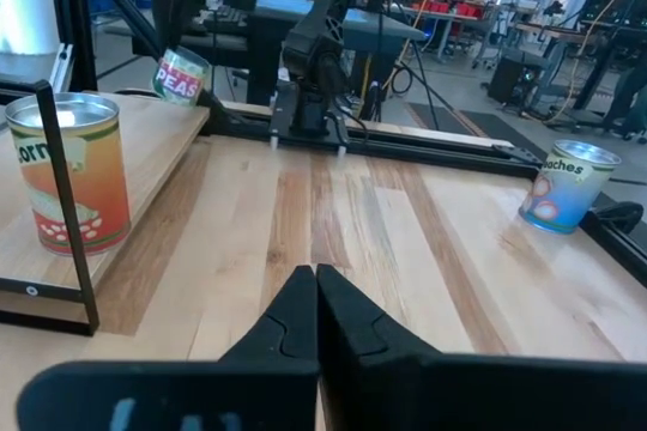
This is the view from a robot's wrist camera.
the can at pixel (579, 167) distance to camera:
17.4 in
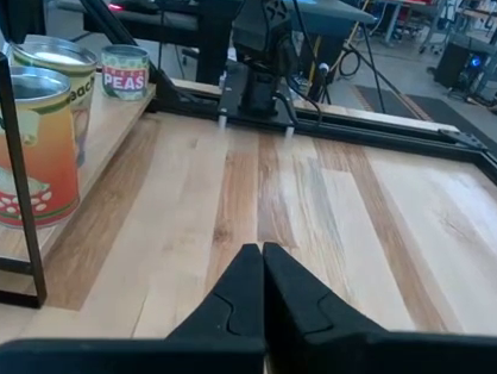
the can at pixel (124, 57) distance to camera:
19.2 in
